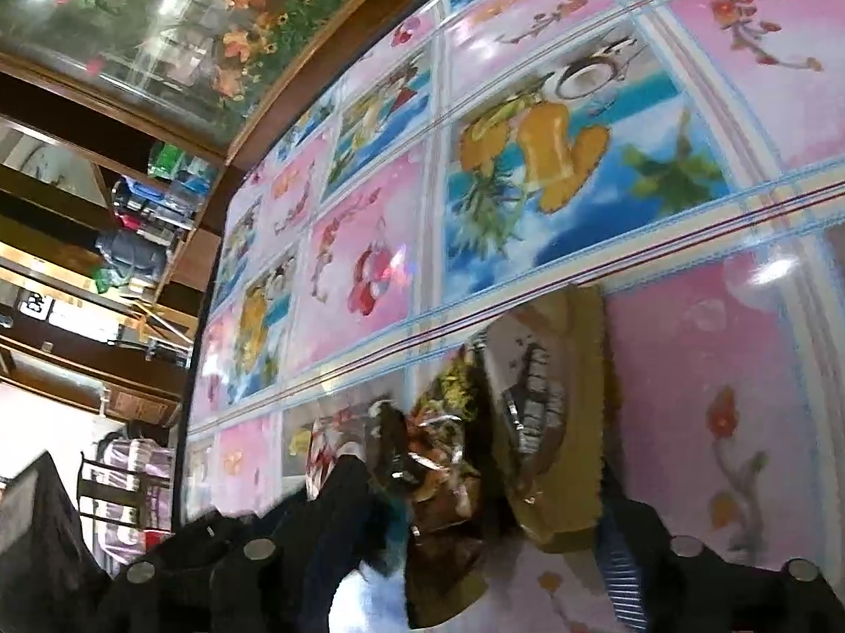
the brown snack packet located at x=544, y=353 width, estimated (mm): 29
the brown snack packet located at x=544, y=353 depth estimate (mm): 119
